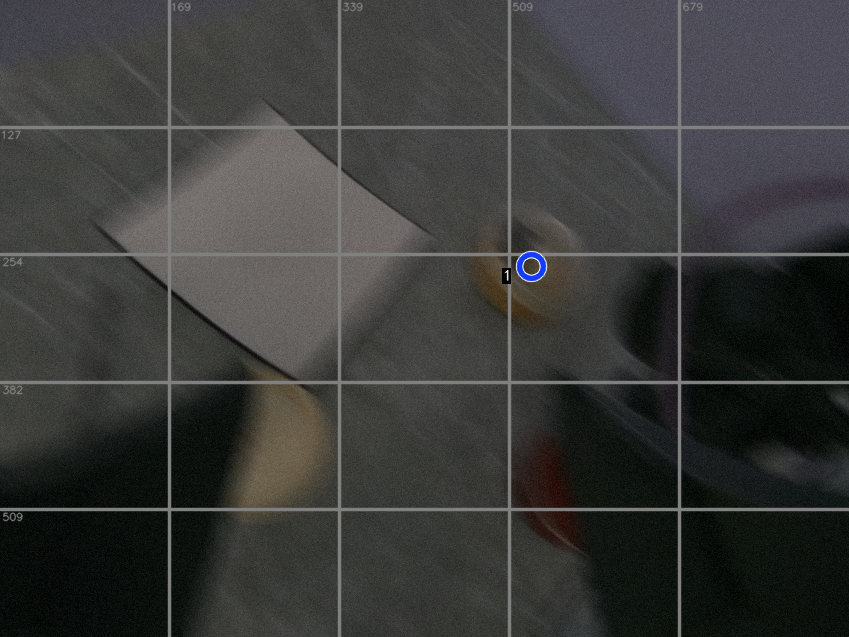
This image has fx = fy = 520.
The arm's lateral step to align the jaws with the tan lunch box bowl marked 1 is 11.7 cm to the right.
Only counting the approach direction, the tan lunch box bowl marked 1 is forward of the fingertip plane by 31.8 cm.
